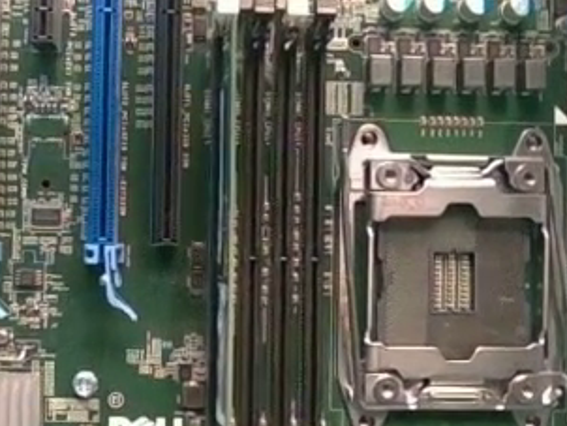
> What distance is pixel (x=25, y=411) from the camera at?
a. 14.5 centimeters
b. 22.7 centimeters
b.
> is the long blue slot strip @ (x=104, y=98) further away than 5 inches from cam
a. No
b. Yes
b.
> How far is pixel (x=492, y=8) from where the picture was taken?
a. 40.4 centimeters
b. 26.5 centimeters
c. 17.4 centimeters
b.
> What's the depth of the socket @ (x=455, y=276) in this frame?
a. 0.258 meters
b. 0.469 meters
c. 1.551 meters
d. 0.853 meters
a.
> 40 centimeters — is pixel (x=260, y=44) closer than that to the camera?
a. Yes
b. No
a.
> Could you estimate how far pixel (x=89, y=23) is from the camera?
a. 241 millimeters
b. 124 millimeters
a.
